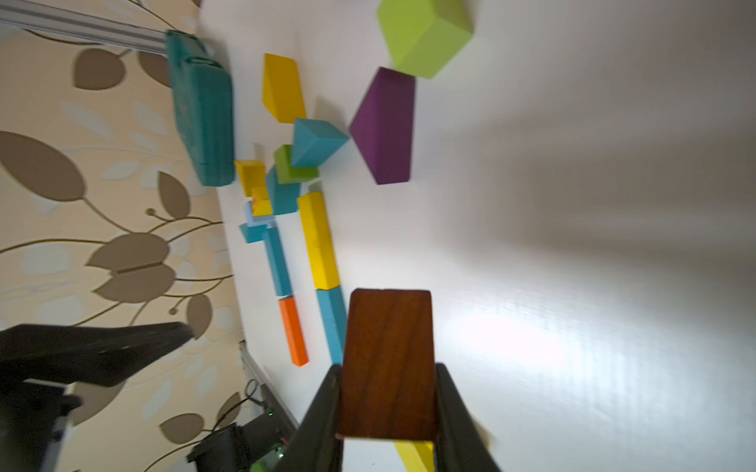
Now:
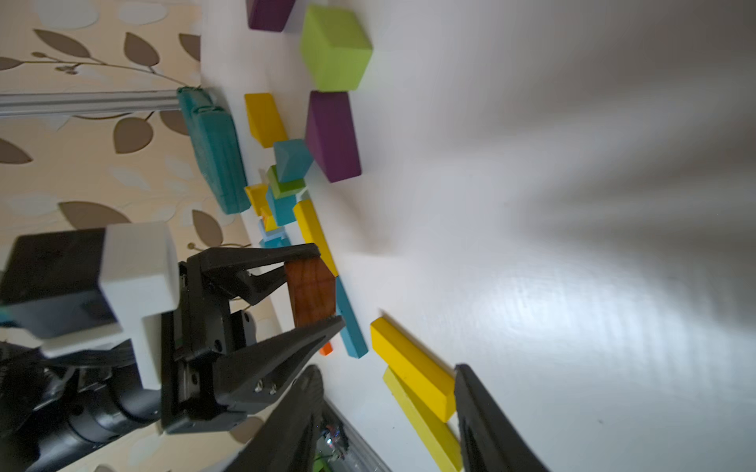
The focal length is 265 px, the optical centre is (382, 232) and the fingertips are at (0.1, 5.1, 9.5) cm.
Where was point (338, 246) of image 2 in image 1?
[346, 251]
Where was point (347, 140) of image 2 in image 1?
[404, 136]
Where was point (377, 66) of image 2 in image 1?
[468, 54]
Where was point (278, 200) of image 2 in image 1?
[282, 186]
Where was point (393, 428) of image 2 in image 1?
[373, 464]
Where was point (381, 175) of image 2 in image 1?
[428, 185]
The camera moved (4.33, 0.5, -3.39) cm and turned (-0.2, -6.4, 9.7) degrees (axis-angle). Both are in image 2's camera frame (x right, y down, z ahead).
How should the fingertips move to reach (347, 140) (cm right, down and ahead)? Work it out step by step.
Match in image 1: (404, 136)
Lens distortion: small
Without the rotation = (404, 136) rotated by (0.2, 6.4, -9.7) degrees = (417, 129)
Shift in x = 417 - 347 = 70 px
Pixels from centre = 417 - 382 = 35 px
Depth = (focal length · move right - pixels from centre · move ahead) / shift = (265 · 4.33 - 35 · (-3.39)) / 70 = (1147.45 - (-118.65)) / 70 = 1266.1 / 70 = 18.1 cm
Right of the camera ≈ -2.4 cm
Down from the camera ≈ -5.9 cm
Offset = (right, down, depth) - fingertips = (-2.4, -5.9, 18.1) - (0.1, 5.1, 9.5) = (-2.5, -11.0, 8.6) cm
Between the fingers? no
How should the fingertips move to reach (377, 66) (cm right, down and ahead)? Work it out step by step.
Match in image 1: (468, 54)
Lens distortion: small
Without the rotation = (468, 54) rotated by (0.2, 6.4, -9.7) degrees = (469, 31)
Shift in x = 469 - 377 = 92 px
Pixels from centre = 469 - 382 = 87 px
Depth = (focal length · move right - pixels from centre · move ahead) / shift = (265 · 4.33 - 87 · (-3.39)) / 92 = (1147.45 - (-294.93)) / 92 = 1442.38 / 92 = 15.7 cm
Right of the camera ≈ -0.3 cm
Down from the camera ≈ -9.2 cm
Offset = (right, down, depth) - fingertips = (-0.3, -9.2, 15.7) - (0.1, 5.1, 9.5) = (-0.4, -14.3, 6.2) cm
Between the fingers? no
